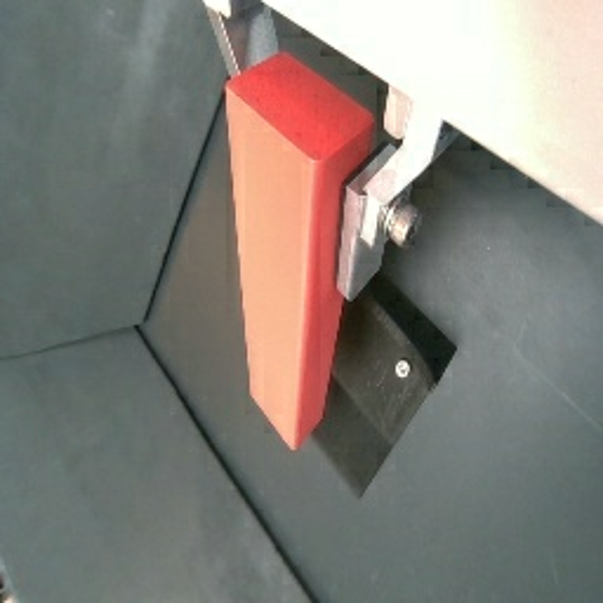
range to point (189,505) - 373 mm
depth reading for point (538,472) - 244 mm
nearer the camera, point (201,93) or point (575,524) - point (575,524)
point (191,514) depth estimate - 370 mm
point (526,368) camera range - 243 mm
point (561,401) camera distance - 234 mm
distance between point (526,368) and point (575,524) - 80 mm
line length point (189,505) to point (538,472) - 308 mm
